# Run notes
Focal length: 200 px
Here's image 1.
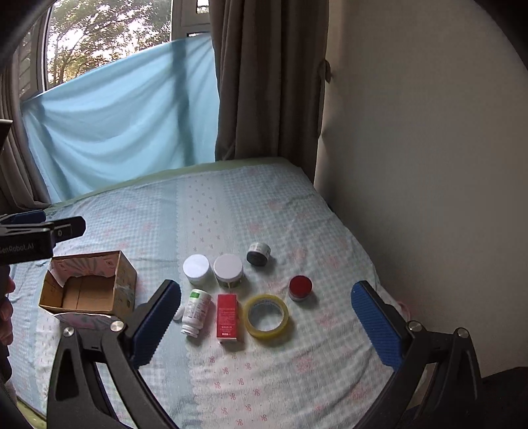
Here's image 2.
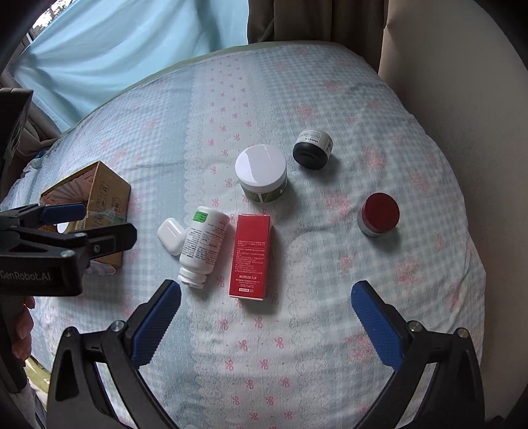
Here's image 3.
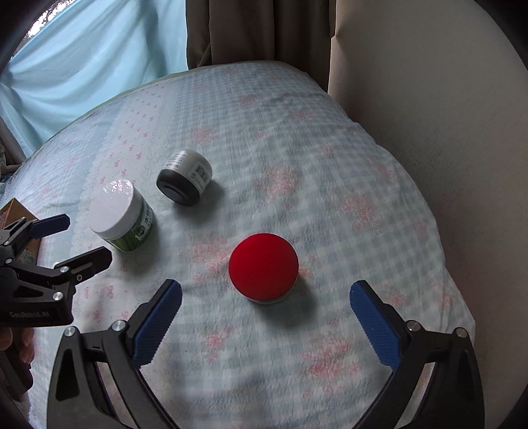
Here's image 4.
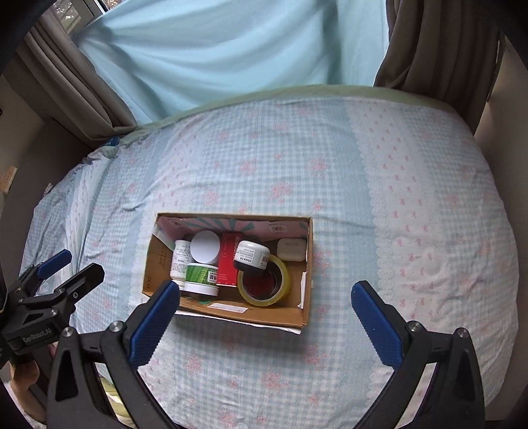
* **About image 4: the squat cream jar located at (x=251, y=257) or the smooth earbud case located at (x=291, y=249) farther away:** smooth earbud case
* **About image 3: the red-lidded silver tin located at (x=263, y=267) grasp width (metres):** 0.052
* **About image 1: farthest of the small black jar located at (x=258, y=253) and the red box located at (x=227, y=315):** small black jar
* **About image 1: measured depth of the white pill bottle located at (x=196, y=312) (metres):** 0.381
